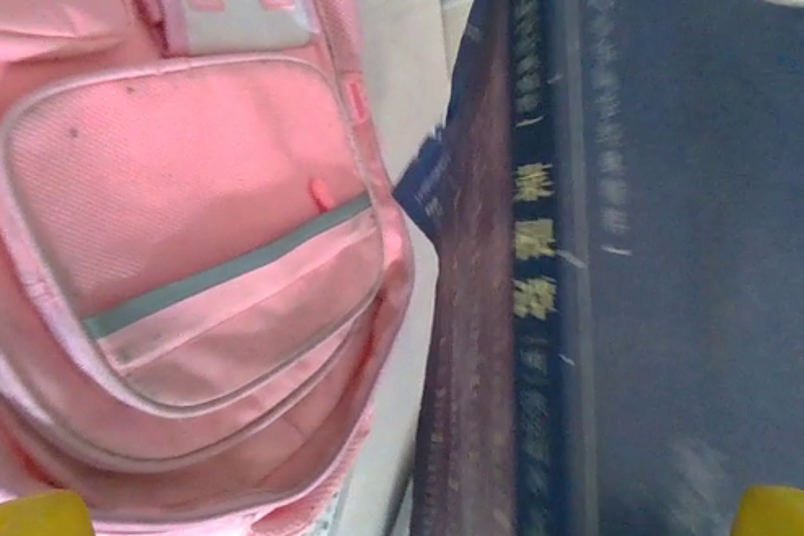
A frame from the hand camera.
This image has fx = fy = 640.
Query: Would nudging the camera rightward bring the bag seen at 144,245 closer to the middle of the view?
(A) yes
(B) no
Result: (B)
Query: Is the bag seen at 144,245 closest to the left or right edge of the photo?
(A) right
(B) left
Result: (B)
